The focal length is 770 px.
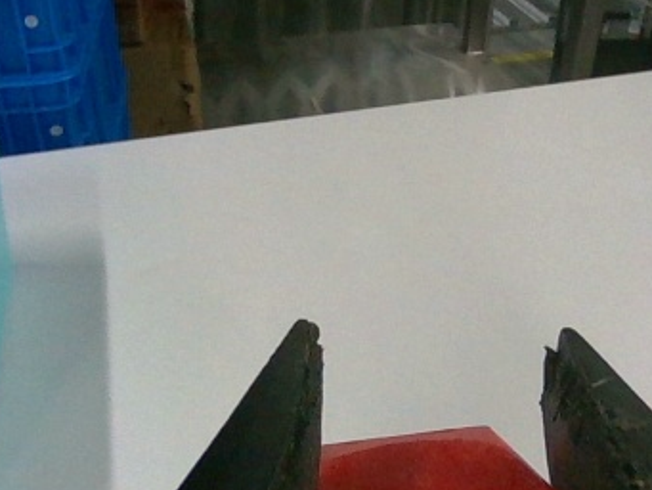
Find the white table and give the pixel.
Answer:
[494, 228]

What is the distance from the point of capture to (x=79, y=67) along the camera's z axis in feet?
2.34

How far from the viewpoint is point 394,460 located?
99 millimetres

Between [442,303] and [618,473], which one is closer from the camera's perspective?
[618,473]

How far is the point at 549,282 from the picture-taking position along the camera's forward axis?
53.5 centimetres

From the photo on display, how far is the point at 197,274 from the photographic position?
21.04 inches

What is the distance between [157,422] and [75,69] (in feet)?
1.32

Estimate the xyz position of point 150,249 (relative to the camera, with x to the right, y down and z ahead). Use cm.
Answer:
(-12.6, 0.3, 55.6)

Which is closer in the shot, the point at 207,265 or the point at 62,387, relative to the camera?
the point at 62,387

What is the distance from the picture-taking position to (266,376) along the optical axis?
85 mm

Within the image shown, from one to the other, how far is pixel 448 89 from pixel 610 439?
1409 mm

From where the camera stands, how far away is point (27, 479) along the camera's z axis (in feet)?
1.31

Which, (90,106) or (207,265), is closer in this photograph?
(207,265)

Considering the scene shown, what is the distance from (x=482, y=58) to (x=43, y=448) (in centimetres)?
131.7

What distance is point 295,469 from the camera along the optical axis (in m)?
0.08

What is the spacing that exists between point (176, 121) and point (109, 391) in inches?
31.63

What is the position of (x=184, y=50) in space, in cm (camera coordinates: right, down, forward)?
(-21.2, -29.1, 114.0)

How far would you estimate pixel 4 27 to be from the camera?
65.9cm
